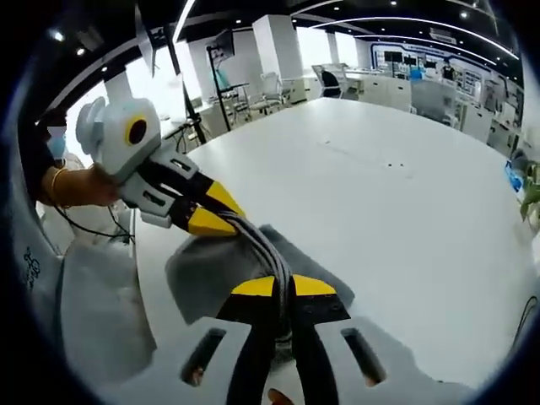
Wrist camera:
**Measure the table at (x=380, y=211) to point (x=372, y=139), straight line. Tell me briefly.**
approx 30.5 cm

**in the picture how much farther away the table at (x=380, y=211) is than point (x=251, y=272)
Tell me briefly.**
Close to 11.7 cm.

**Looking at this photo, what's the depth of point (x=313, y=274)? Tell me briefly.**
22.2 cm.

